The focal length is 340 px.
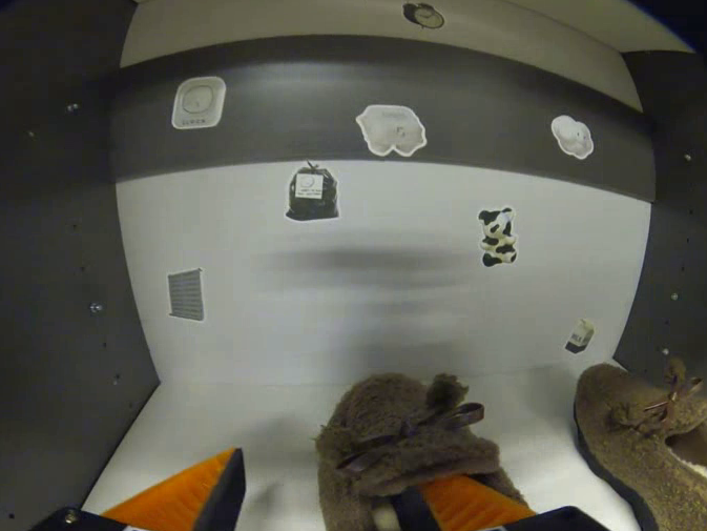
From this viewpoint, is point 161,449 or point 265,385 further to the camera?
point 265,385

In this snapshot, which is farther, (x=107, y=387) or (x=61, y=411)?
(x=107, y=387)

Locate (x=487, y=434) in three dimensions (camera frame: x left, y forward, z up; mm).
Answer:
(-97, 190, -127)

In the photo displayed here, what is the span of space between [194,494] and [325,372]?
17.9cm

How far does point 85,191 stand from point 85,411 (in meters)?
0.16

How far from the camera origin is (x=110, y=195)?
195mm

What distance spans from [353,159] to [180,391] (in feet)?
0.80

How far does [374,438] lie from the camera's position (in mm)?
136

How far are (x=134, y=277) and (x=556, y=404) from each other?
1.175ft

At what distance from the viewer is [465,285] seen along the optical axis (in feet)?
0.79

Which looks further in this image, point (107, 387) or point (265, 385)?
point (265, 385)

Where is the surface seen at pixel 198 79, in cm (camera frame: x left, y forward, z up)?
(9.7, 17.6, 14.7)

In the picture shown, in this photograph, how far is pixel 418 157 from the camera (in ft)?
0.68

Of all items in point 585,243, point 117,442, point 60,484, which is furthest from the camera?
point 585,243

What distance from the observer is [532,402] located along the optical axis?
0.22 m

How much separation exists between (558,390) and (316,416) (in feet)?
0.69

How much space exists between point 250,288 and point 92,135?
0.576 ft

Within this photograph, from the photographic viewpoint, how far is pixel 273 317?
0.784 ft

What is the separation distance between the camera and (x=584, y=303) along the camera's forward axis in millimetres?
256

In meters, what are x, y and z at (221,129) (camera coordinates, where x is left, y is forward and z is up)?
(0.082, 0.191, 0.104)

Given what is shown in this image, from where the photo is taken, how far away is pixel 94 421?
0.473 feet

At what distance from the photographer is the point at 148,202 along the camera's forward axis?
0.664ft

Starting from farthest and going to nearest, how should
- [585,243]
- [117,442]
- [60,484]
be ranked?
1. [585,243]
2. [117,442]
3. [60,484]
